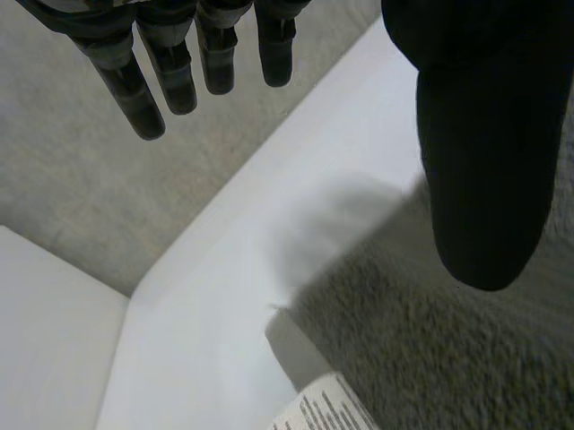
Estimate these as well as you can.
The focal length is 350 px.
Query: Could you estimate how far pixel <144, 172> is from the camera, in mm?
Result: 517 mm from the camera.
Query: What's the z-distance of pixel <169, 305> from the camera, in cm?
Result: I'd say 40.1 cm.
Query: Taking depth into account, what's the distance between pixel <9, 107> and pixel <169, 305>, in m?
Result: I get 0.332 m.
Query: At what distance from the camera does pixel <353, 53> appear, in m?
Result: About 0.506 m from the camera.
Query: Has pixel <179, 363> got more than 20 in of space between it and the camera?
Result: No
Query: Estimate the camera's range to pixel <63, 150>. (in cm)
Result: Close to 48.0 cm.
